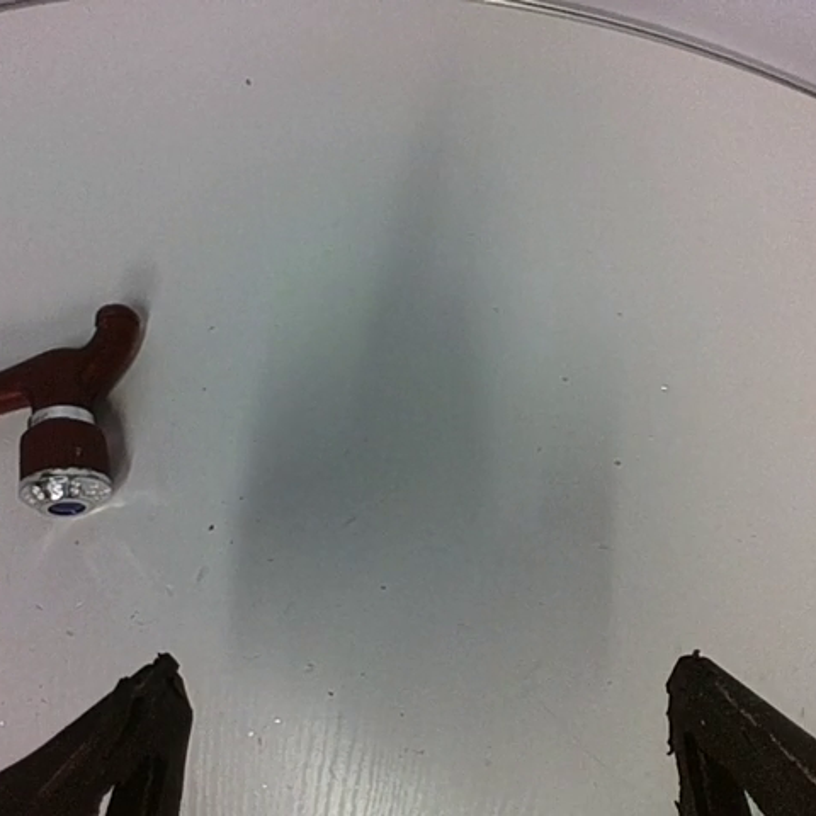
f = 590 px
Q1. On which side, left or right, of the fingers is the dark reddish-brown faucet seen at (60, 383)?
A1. Easy: left.

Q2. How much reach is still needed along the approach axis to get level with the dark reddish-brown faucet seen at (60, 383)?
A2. 12.6 centimeters more.

